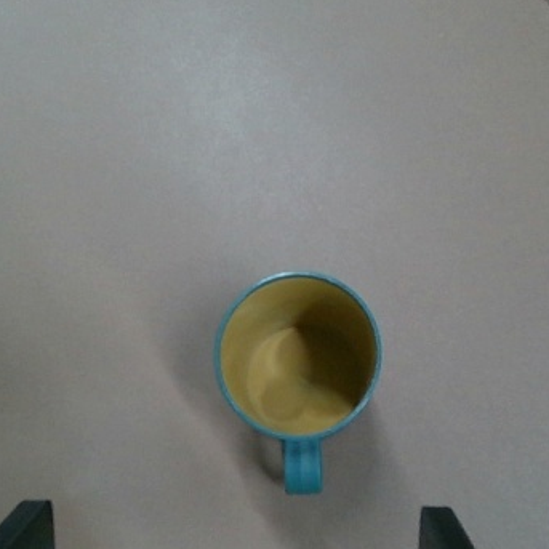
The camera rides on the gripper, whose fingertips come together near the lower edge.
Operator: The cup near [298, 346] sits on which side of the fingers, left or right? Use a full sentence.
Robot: To bring the tool in line with the cup near [298, 346], nudge it right.
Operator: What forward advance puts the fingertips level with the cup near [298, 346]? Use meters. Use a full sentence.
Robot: The along-axis distance from the fingertips to the cup near [298, 346] works out to 0.24 meters.
